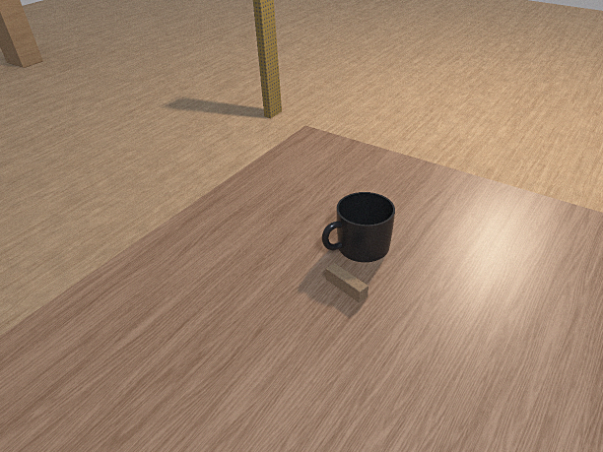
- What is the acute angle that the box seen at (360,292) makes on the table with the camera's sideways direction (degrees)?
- 49°
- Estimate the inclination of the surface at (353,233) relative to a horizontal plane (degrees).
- 89°
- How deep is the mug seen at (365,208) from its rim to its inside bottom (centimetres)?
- 6.6 centimetres
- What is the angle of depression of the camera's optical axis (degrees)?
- 37°
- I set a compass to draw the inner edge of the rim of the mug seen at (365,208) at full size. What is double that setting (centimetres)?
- 7.8 centimetres
